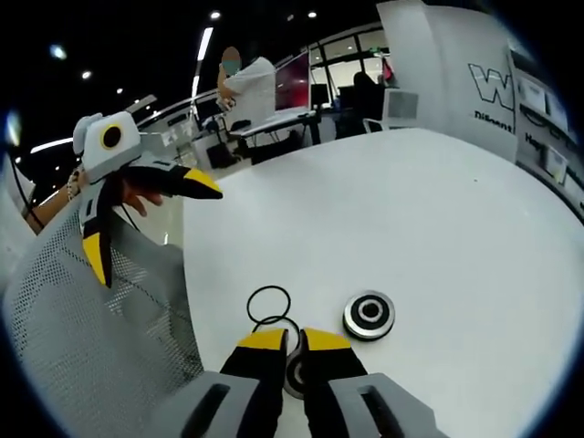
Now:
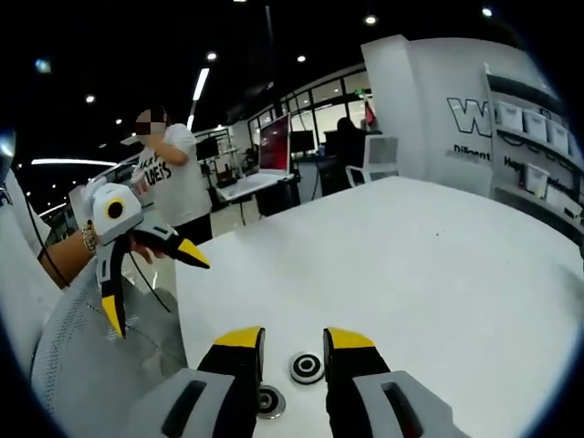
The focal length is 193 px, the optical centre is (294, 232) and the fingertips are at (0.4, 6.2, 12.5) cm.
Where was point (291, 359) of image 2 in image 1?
[344, 304]
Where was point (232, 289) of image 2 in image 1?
[249, 224]
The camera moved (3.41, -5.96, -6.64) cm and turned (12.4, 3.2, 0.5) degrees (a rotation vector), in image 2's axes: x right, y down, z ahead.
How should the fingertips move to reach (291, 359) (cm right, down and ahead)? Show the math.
In image 1: (344, 304)
Lens distortion: large, but it has little effect on this depth
Without the rotation = (344, 304) rotated by (-12.4, -3.2, -0.5) degrees = (338, 355)
Shift in x = 338 - 291 = 47 px
Pixels from centre = 338 - 294 = 44 px
Depth = (focal length × move right - pixels from centre × move ahead) / shift = (193 × 3.41 - 44 × (-6.64)) / 47 = (658.13 - (-292.16)) / 47 = 950.29 / 47 = 20.2 cm
Right of the camera ≈ -0.3 cm
Down from the camera ≈ 15.6 cm
From the fingertips = (right, down, depth) - fingertips = (-0.3, 15.6, 20.2) - (0.4, 6.2, 12.5) = (-0.7, 9.4, 7.7) cm
If I closed now, would that point be between the fingertips? no
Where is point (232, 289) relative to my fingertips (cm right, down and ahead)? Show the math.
In image 1: (249, 224)
Lens distortion: too large to triangulate
Depth by eye ≈ 34.9 cm
Right of the camera ≈ -12.0 cm
Down from the camera ≈ 11.1 cm
From the fingertips = (right, down, depth) - fingertips = (-12.0, 11.1, 34.9) - (0.4, 6.2, 12.5) = (-12.4, 4.9, 22.4) cm
If I closed now, would that point be between the fingertips? no
